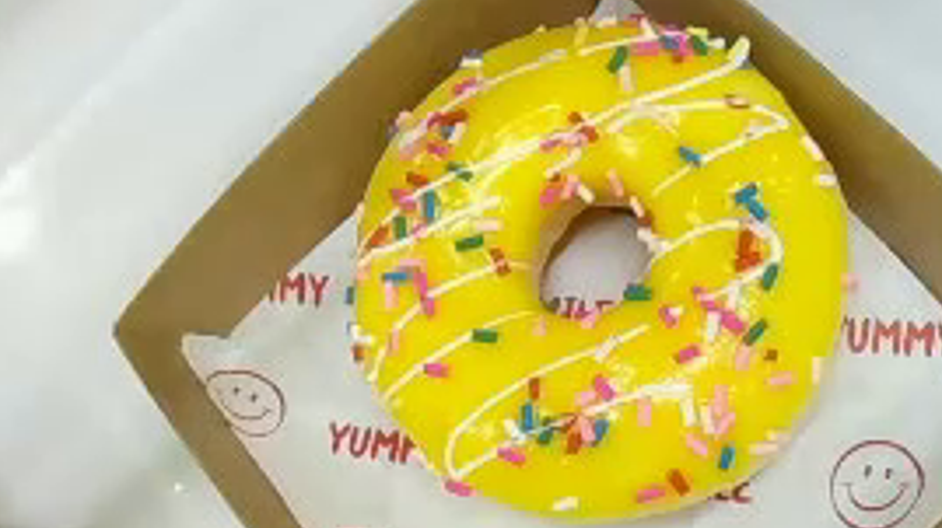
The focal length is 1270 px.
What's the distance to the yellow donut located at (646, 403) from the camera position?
The camera is 212 mm from the yellow donut located at (646, 403).

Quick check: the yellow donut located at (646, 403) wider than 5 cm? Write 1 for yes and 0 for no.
1

